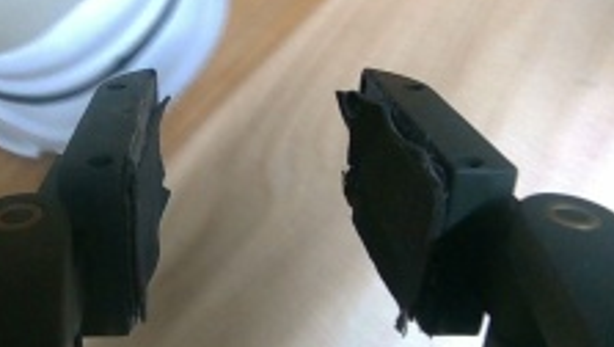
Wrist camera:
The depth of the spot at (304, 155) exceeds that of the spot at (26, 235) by 103 millimeters.
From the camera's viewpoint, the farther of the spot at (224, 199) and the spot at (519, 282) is the spot at (224, 199).
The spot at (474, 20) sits 183 millimeters from the camera.
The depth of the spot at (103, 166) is 81 millimeters.
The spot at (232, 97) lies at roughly 172 millimeters from the camera.
